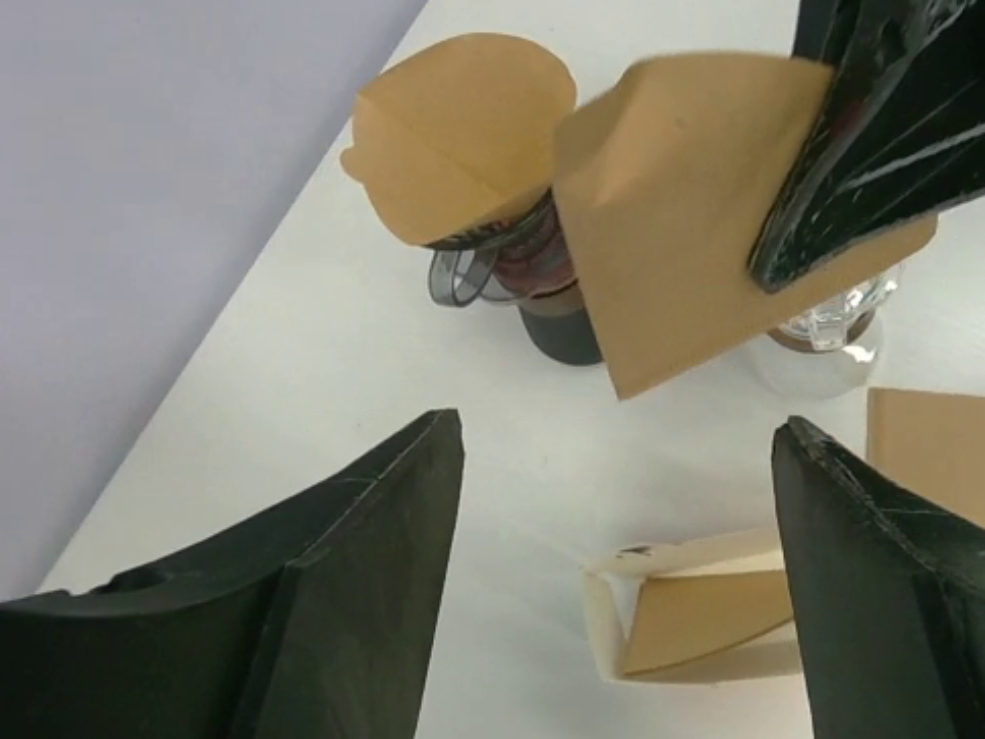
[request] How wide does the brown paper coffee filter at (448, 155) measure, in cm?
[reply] 10.9
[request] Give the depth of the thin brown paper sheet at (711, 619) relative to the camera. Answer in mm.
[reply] 420
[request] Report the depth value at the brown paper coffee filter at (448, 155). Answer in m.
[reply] 0.373
